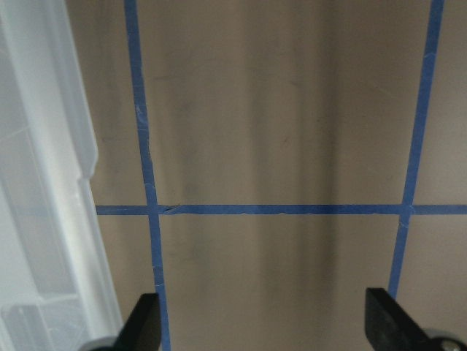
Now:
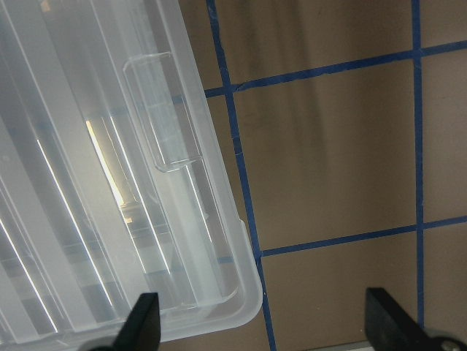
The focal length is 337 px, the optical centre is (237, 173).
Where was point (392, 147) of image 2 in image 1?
[354, 308]
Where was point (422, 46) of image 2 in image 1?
[415, 203]
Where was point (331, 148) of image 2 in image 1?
[278, 297]
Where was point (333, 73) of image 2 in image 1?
[295, 214]
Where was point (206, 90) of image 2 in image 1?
[123, 206]
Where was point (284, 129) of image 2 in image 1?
[222, 267]
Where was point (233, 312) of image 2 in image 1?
out of view
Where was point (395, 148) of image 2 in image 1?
[358, 310]
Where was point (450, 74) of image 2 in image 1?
[443, 240]
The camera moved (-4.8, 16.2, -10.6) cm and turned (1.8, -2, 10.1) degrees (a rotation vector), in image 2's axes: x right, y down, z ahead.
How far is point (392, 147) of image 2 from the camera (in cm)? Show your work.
Same point in image 1: (354, 308)
Lens distortion: small
Without the rotation = (354, 308) rotated by (-1.8, 2, -10.1) degrees = (392, 298)
Disparity in y = 298 − 147 = 151 px
Pixels from centre = 298 − 173 = 125 px
Depth = (focal length × move down − pixels from centre × move ahead) / disparity = (337 × 16.2 − 125 × (-10.6)) / 151 = (5459.4 − (-1325)) / 151 = 6784.4 / 151 = 44.9 cm
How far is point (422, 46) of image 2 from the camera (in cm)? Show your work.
Same point in image 1: (415, 203)
Lens distortion: small
Without the rotation = (415, 203) rotated by (-1.8, 2, -10.1) degrees = (434, 181)
Disparity in y = 181 − 46 = 135 px
Pixels from centre = 181 − 173 = 8 px
Depth = (focal length × move down − pixels from centre × move ahead) / disparity = (337 × 16.2 − 8 × (-10.6)) / 135 = (5459.4 − (-84.8)) / 135 = 5544.2 / 135 = 41.1 cm
